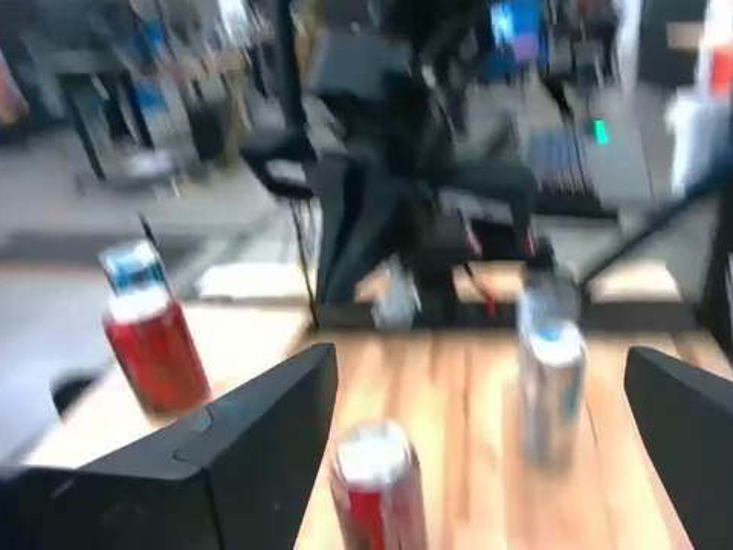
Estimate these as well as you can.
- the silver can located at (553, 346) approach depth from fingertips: 28.4cm
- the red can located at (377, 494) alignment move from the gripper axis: Left 5.0cm, then down 18.8cm
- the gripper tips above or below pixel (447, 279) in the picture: Below
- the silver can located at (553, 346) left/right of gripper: Right
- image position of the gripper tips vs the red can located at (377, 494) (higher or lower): Higher
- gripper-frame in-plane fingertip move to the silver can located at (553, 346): Right 8.8cm, then down 14.3cm
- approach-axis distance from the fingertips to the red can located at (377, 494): 16.1cm
